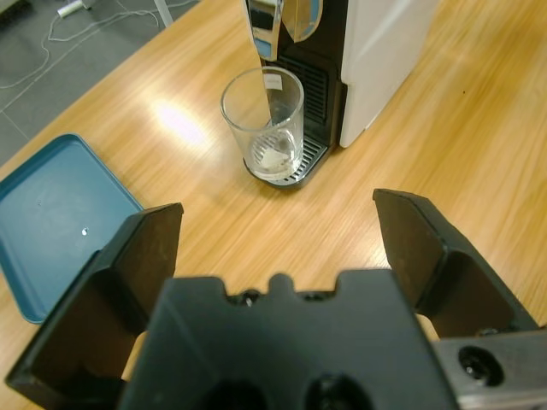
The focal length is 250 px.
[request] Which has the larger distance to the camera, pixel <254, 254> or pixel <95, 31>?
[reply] pixel <95, 31>
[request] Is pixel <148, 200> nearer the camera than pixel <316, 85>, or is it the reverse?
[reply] pixel <316, 85>
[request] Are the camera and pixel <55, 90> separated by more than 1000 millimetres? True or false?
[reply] True
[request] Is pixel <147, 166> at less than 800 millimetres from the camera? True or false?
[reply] True
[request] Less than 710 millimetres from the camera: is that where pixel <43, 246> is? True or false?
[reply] True
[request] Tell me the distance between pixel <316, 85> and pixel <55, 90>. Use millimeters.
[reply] 2242
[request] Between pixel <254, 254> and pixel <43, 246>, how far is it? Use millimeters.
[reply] 266
